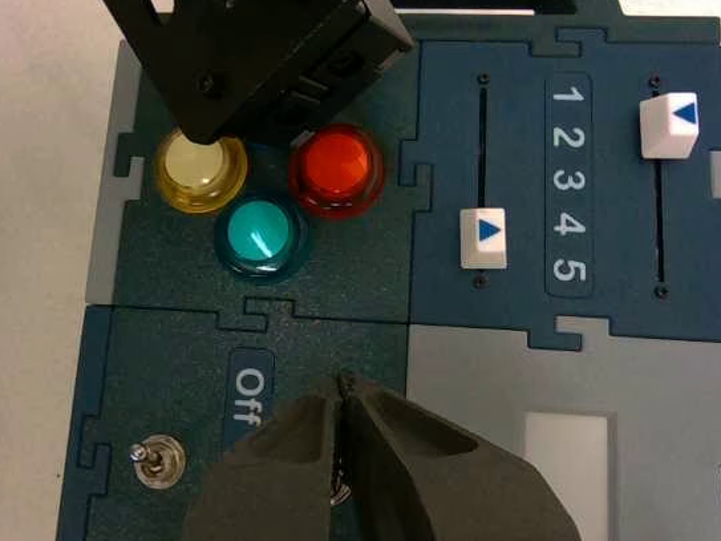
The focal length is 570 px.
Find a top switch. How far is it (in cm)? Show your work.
Position in the image: (671, 112)
Edge pixels: (669, 93), (669, 158)
Apparent span = 158 − 93 = 65 px
Physical span ≈ 1.9 cm
Distance = focal length × physical span / apparent span = 570 × 1.9 / 65 = 16.7 cm
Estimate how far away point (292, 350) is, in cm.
18.1
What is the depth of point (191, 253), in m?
0.189
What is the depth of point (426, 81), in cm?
19.0
